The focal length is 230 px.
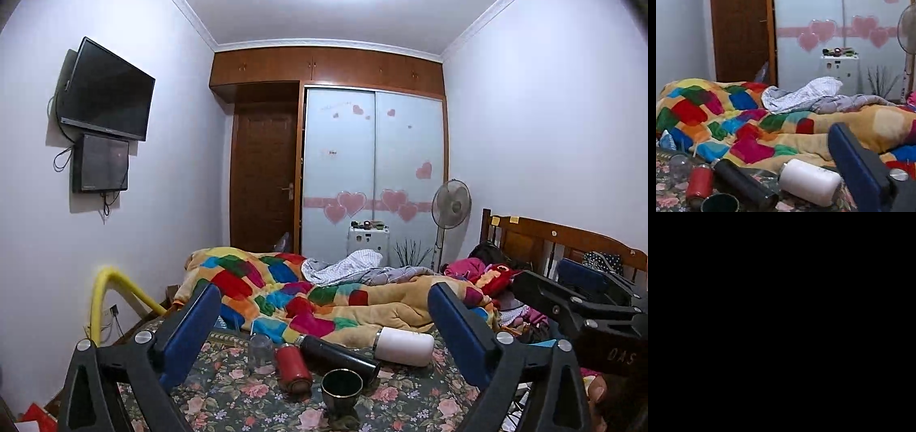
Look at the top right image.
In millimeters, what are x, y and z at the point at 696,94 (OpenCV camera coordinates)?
(-454, -50, 1139)

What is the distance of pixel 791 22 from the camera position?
2275 mm

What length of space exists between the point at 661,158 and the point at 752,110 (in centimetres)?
52.7

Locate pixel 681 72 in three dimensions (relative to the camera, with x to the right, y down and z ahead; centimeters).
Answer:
(-117.0, -35.6, 244.4)

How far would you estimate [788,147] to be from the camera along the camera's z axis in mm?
928

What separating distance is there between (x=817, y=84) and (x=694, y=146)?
737 millimetres

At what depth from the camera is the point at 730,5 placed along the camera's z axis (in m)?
2.847

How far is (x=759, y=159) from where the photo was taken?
853 mm

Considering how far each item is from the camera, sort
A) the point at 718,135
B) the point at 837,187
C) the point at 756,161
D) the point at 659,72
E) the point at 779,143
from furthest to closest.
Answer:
1. the point at 659,72
2. the point at 718,135
3. the point at 779,143
4. the point at 756,161
5. the point at 837,187

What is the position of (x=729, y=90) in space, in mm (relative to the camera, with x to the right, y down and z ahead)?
(-329, -89, 1355)

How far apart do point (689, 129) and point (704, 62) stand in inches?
89.80

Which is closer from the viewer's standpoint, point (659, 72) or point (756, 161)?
point (756, 161)

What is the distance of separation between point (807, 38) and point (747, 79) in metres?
1.199

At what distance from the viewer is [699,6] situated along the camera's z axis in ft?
8.996

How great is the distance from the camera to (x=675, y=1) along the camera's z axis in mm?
2180

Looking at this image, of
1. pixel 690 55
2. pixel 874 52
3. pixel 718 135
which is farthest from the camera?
pixel 690 55

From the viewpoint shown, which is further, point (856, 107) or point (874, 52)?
point (874, 52)

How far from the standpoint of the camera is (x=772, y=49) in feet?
7.733

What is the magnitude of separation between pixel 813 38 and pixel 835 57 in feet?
1.270

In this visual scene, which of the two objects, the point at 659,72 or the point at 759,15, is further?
the point at 759,15

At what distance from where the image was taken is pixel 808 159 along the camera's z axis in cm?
86.4

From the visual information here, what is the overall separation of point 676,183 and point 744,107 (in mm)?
741

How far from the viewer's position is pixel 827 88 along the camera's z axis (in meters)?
1.257
